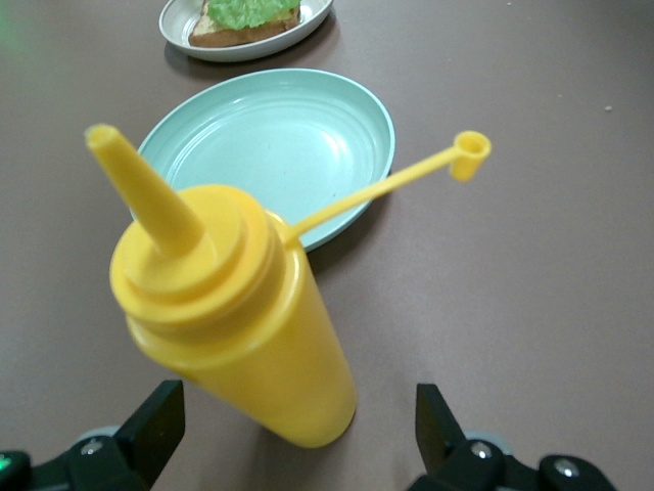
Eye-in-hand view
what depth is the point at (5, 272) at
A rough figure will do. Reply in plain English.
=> It's roughly 292 millimeters from the lens.
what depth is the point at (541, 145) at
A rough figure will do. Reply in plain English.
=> It's roughly 291 millimeters from the lens.
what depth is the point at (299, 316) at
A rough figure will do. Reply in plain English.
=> It's roughly 97 millimeters from the lens.
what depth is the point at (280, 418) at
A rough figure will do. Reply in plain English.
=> It's roughly 136 millimeters from the lens.
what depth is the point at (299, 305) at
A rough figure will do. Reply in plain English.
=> It's roughly 95 millimeters from the lens.
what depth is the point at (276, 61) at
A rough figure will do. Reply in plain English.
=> It's roughly 401 millimeters from the lens.
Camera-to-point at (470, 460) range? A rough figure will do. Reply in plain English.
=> It's roughly 99 millimeters from the lens.
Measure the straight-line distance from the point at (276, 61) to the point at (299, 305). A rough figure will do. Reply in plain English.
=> Close to 370 millimeters.
